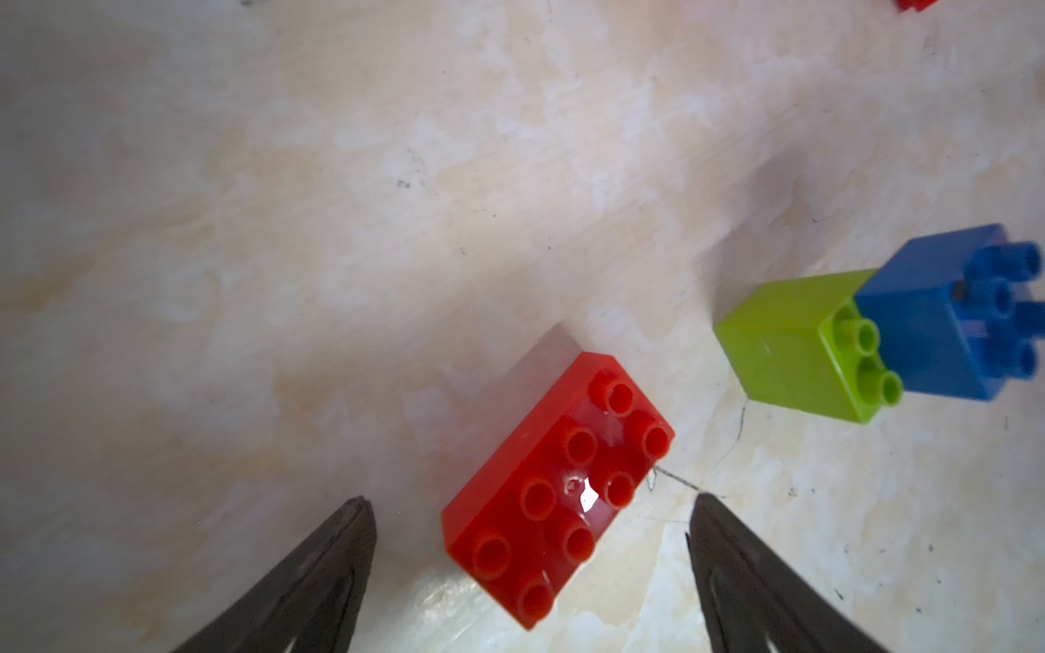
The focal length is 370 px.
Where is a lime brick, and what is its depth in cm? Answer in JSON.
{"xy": [800, 343], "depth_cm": 10.8}
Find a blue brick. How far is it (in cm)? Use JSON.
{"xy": [948, 302], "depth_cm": 8.7}
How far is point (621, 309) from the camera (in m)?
0.13
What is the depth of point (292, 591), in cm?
6.4
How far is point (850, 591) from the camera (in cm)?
15.2
